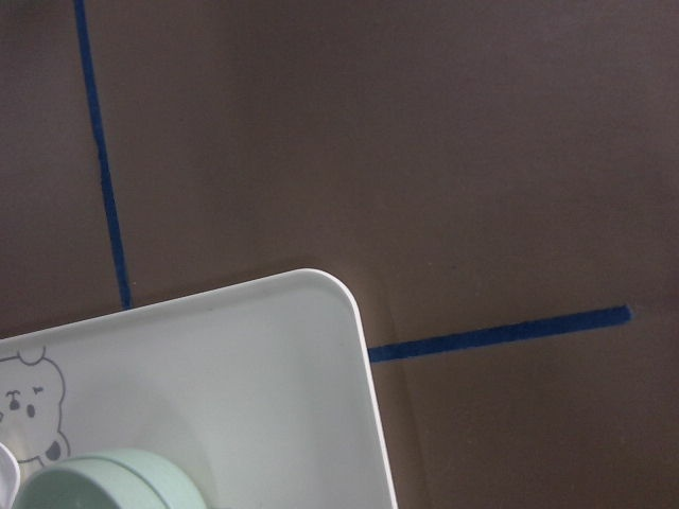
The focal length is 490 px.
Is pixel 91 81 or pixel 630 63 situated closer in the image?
pixel 630 63

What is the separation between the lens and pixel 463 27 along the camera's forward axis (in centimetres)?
29.4

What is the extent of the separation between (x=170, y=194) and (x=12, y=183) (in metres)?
0.159

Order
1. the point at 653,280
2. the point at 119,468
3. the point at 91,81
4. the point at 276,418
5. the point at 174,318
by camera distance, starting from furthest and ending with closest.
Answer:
the point at 91,81 → the point at 174,318 → the point at 276,418 → the point at 119,468 → the point at 653,280

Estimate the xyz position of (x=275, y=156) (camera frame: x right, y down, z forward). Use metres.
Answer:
(-0.044, -0.065, 0.331)

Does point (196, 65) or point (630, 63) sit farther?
point (196, 65)

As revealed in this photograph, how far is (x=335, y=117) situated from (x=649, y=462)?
10.52 inches

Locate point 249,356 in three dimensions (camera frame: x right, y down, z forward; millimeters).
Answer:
(-62, 70, 332)

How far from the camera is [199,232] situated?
34.9 centimetres

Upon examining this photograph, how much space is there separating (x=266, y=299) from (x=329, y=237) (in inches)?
2.38

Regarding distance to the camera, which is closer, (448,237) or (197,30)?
(448,237)

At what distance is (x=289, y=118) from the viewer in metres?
0.329

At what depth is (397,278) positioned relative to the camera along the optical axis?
0.303 meters

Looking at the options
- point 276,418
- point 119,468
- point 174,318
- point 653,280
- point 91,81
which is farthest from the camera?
point 91,81

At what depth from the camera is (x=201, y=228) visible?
348 millimetres

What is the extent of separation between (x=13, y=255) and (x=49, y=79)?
0.148 m

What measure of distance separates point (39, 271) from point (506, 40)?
0.383 metres

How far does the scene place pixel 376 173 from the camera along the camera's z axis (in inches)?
12.17

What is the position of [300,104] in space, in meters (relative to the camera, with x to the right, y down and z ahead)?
(-0.027, -0.099, 0.326)

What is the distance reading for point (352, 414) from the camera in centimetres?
30.9

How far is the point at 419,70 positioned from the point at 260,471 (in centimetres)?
27.9

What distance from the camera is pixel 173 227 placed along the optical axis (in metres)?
0.356

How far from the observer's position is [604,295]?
0.267 meters
